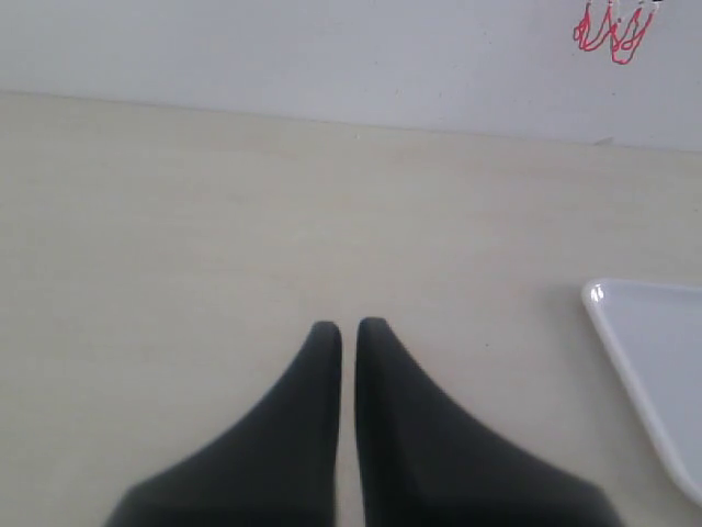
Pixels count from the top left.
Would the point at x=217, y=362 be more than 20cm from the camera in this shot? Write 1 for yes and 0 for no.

1

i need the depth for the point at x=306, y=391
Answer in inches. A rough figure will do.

3

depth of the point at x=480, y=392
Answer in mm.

345

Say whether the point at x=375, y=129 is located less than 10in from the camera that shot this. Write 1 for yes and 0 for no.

0

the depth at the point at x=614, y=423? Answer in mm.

335

